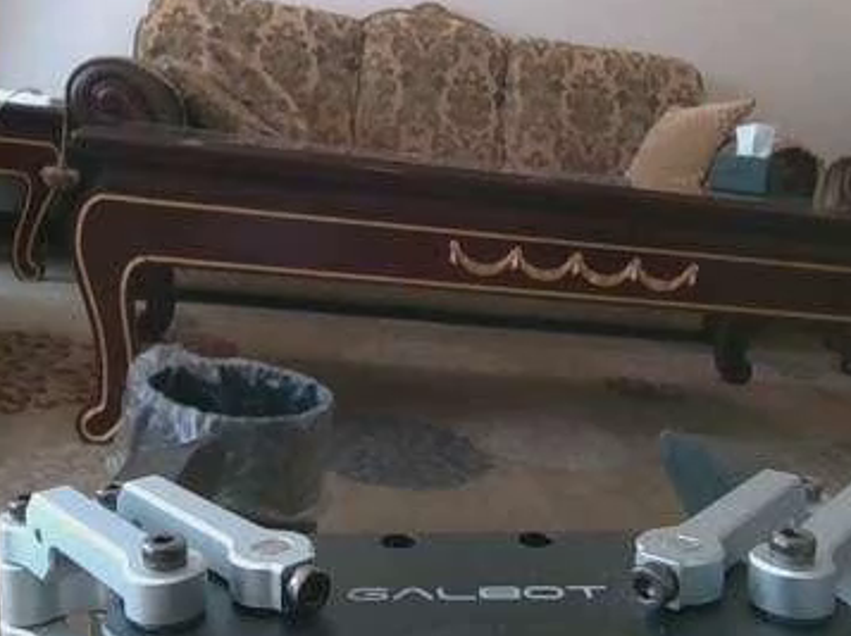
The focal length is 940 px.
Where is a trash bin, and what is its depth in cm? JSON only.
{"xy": [268, 463], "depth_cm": 96.0}
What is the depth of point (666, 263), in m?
1.678
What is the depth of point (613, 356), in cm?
269.7
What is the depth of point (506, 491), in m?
1.549
